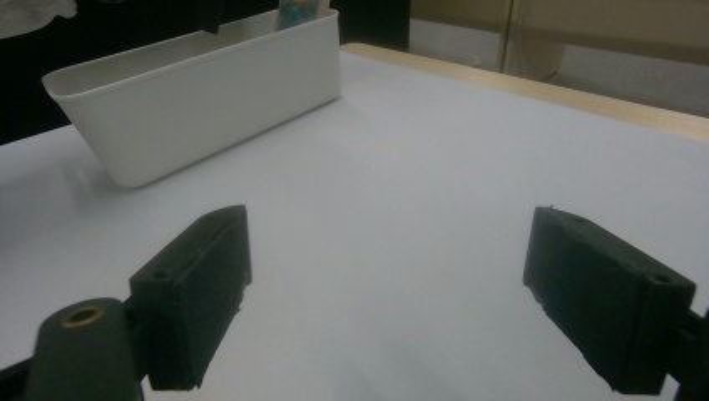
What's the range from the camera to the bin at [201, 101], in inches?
About 13.1 in from the camera.
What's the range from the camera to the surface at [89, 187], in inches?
About 13.6 in from the camera.
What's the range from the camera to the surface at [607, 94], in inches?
About 73.3 in from the camera.
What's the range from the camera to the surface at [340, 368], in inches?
About 7.4 in from the camera.
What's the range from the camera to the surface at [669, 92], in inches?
About 71.5 in from the camera.
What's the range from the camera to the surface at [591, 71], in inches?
About 83.1 in from the camera.
